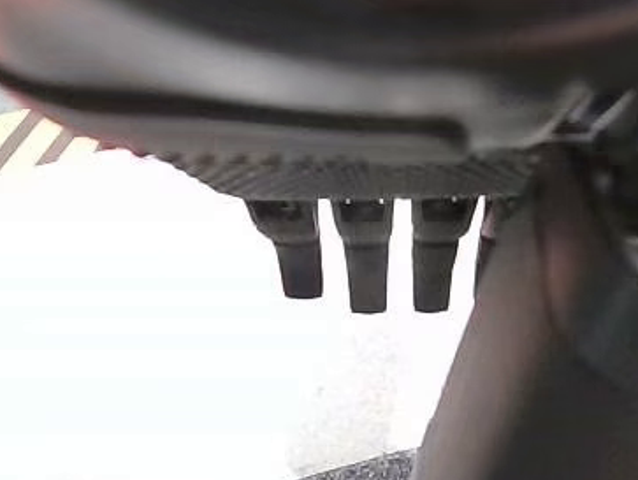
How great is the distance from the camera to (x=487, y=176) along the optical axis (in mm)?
71

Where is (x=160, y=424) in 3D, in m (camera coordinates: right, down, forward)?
(-0.153, 0.181, 0.523)

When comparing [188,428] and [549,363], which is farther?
[188,428]

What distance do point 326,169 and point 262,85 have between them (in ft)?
0.07

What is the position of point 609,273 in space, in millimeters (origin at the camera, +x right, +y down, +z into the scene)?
(26, 3, 45)

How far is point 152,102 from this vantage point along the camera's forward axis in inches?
2.40

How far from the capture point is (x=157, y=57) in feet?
0.19

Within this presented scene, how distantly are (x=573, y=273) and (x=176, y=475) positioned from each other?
52.4cm

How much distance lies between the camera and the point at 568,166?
54mm

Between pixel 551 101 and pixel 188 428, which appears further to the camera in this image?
pixel 188 428

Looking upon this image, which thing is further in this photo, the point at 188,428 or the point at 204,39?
the point at 188,428

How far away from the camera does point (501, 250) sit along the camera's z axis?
60 mm

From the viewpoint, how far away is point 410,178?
0.249 feet

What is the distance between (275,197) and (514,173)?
0.149 ft

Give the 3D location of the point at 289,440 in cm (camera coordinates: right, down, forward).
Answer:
(-3.1, 19.8, 50.9)

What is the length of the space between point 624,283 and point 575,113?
0.060 feet

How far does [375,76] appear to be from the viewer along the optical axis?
0.05 meters

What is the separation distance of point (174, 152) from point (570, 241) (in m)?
0.05

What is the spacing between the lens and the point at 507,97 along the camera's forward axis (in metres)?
0.05

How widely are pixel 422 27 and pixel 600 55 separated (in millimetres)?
16

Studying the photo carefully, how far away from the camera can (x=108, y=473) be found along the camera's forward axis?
1.639 ft
